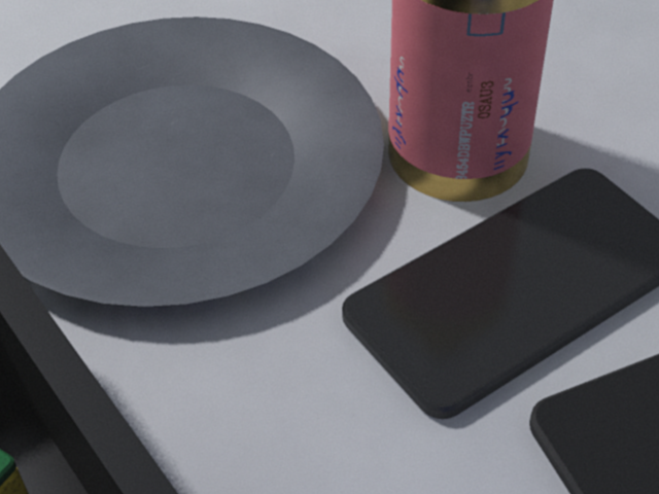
(1) Find out if the plate @ (172, 161) is farther than 30 centimetres from the camera
Answer yes or no.
Solution: Yes.
(2) Find out if the phone @ (513, 290) is farther than 60 centimetres from the camera
Answer yes or no.
Solution: No.
(3) Find out if the spot at (418, 394) is farther than 21 centimetres from the camera
Answer yes or no.
Solution: Yes.
(4) Find out if the spot at (418, 364) is farther than 30 centimetres from the camera
Answer yes or no.
Solution: Yes.
